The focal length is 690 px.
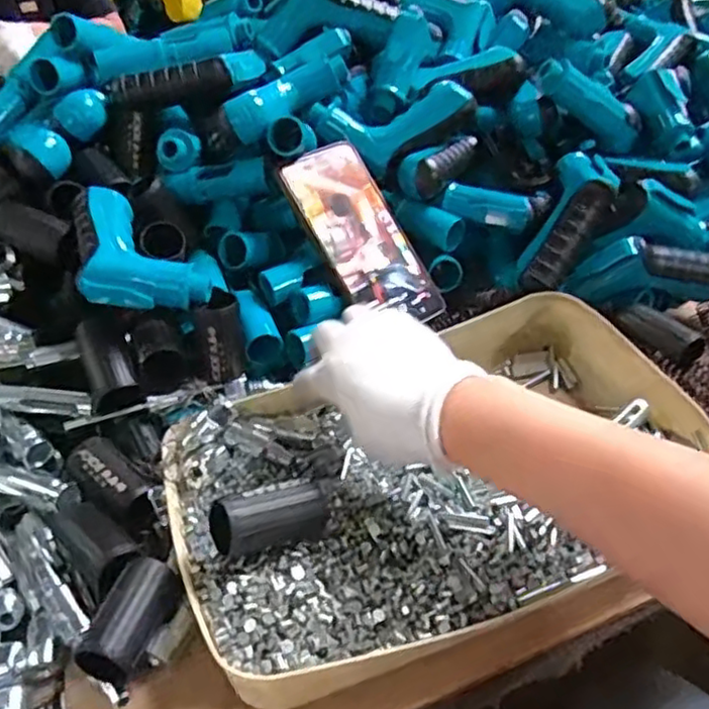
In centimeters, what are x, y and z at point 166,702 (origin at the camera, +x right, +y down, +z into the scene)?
(-10.6, 19.6, 39.0)

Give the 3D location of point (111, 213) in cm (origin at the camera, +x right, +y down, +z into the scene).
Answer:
(-18.0, -10.5, 51.3)

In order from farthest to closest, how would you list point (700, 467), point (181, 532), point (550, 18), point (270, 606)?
1. point (550, 18)
2. point (181, 532)
3. point (270, 606)
4. point (700, 467)

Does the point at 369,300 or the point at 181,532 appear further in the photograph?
the point at 369,300

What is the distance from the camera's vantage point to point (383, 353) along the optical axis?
1.372 ft

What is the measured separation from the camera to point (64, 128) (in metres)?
0.575

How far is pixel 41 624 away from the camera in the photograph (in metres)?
0.419

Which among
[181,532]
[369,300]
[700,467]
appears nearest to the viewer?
[700,467]

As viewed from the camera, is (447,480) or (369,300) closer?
(447,480)

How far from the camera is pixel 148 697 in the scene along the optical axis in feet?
1.287

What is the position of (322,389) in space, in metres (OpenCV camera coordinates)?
(-0.020, 0.022, 0.427)

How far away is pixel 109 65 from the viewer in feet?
1.975

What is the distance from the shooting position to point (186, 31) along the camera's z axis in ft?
2.031

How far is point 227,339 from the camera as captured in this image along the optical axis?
0.503 m

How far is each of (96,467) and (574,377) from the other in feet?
1.167

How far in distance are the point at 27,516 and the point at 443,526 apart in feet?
0.925

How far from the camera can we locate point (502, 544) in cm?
40.1

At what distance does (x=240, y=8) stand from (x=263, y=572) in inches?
21.62

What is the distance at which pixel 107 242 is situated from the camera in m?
0.489

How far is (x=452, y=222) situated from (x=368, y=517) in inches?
10.66

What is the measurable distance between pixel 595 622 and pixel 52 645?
12.33 inches

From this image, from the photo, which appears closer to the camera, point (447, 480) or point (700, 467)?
point (700, 467)

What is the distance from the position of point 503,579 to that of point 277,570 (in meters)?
0.127
